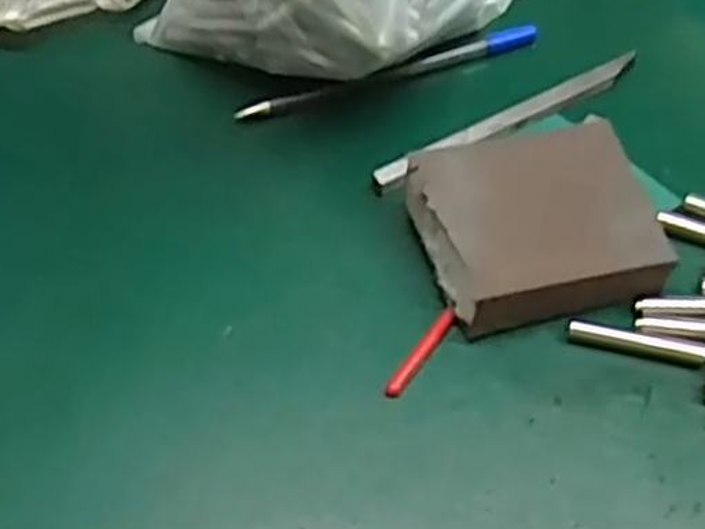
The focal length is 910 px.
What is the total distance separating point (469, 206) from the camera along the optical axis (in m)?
0.333

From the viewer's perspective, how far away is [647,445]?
0.997ft

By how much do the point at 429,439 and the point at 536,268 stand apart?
69mm

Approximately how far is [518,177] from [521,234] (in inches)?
1.08

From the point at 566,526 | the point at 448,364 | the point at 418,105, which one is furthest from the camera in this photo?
the point at 418,105

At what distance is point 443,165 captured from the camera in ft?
1.131

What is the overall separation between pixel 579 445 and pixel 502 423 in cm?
2.6

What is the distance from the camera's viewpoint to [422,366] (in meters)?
0.326

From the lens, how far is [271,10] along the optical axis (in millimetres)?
375

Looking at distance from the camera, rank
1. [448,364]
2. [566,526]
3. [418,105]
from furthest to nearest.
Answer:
[418,105], [448,364], [566,526]

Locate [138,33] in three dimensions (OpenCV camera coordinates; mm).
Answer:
(-104, -112, 445)

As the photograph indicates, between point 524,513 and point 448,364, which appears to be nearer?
point 524,513

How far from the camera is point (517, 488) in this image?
0.298 m

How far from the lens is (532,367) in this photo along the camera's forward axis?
1.056 ft

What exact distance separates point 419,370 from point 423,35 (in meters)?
0.143

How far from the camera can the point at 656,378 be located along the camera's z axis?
31.9cm

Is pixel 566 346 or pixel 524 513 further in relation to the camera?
pixel 566 346

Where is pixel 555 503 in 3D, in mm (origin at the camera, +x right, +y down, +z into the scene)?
(66, 77, 294)

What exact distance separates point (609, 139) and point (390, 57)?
0.091 meters

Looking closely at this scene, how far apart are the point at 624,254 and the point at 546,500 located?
0.090m

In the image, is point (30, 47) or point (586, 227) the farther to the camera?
point (30, 47)

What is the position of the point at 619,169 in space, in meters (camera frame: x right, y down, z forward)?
(0.100, -0.035, 0.342)

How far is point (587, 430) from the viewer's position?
0.308 metres
